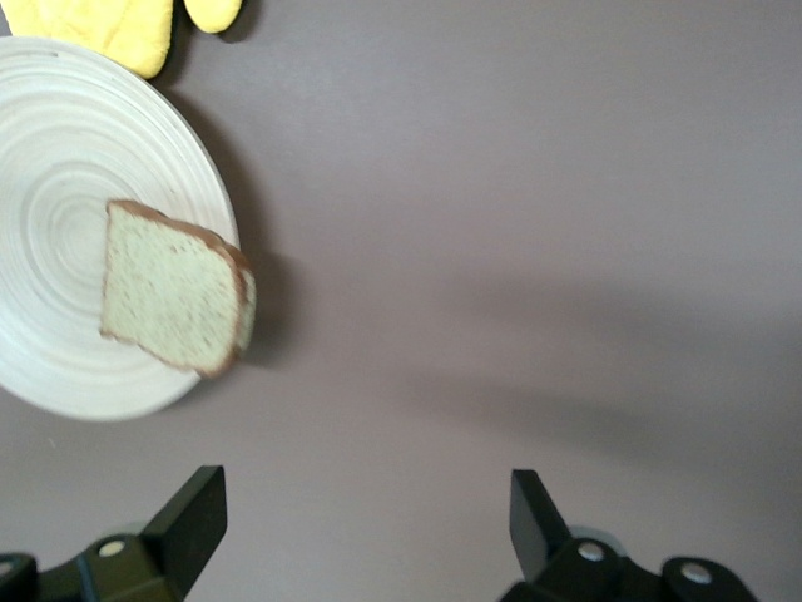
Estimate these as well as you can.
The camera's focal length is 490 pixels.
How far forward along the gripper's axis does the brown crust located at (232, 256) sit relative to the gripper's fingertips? Roughly 189 millimeters
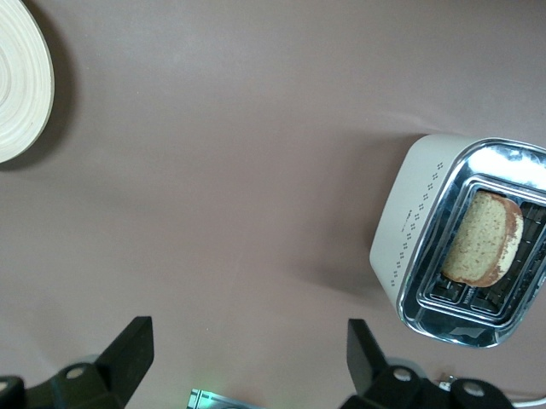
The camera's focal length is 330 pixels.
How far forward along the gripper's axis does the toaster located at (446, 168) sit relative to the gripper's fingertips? Roughly 217 millimeters
